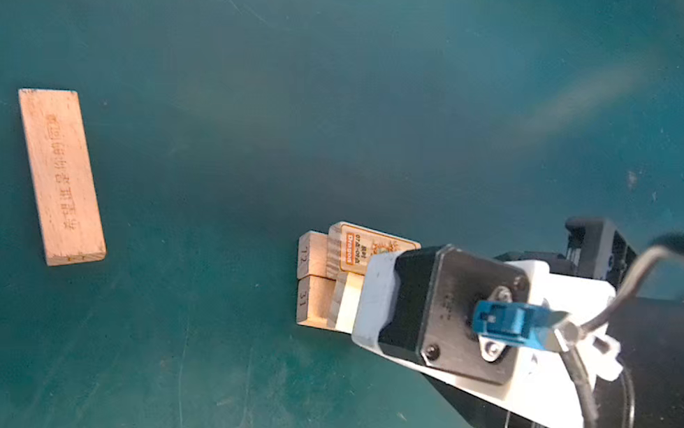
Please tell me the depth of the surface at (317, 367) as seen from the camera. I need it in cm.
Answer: about 26.7cm
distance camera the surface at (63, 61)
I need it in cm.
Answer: about 24.0cm
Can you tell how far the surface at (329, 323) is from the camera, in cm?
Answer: about 25.7cm
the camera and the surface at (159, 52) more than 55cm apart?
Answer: no
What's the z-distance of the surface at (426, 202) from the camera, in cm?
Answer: about 35.3cm
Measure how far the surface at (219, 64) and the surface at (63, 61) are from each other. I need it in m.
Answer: about 0.084m
